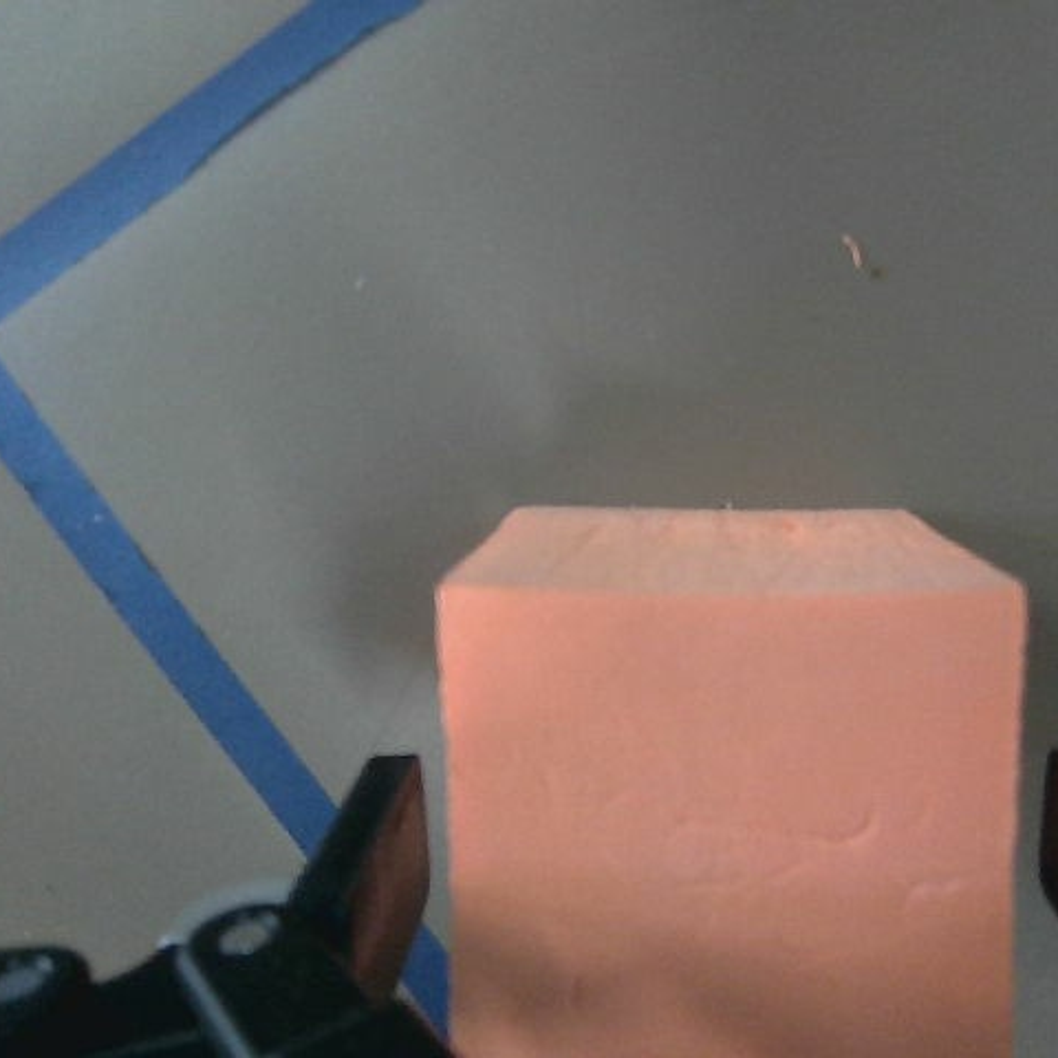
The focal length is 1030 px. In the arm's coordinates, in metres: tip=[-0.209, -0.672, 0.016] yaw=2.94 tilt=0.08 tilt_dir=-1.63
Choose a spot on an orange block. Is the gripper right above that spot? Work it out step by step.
Orange block: pixel (732, 726)
Going straight down, the gripper lands at: (733, 775)
Error right in the image ≈ -0.002 m
Error up in the image ≈ 0.024 m
Image right, in the arm's axes = (cos(yaw), sin(yaw)) = (cos(2.94), sin(2.94)) = (-0.980, 0.200)
Image up, in the arm's axes = (-sin(yaw), cos(yaw)) = (-0.200, -0.980)
Move = error right * image right + error up * image up = -0.002 * (-0.980, 0.200) + 0.024 * (-0.200, -0.980) = (-0.003, -0.024) m
New position = tip + move = (-0.209, -0.672) + (-0.003, -0.024) = (-0.212, -0.696) m
Length of the move = sqrt((-0.003)^2 + (-0.024)^2) = 0.024 m
Lined up (within 0.02 m)? 0.024 >= 0.02, so no
